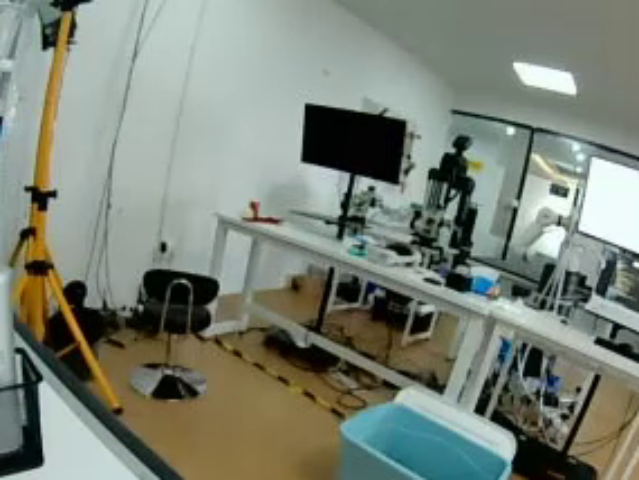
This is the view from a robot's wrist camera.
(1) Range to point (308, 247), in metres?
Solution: approximately 2.22 m
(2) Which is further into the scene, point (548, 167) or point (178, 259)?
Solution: point (548, 167)
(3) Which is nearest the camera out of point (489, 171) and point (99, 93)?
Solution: point (99, 93)
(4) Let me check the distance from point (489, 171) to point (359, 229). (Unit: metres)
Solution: approximately 3.48 m
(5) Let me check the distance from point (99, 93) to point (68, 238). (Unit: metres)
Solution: approximately 0.86 m
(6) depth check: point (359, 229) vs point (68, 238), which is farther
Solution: point (359, 229)
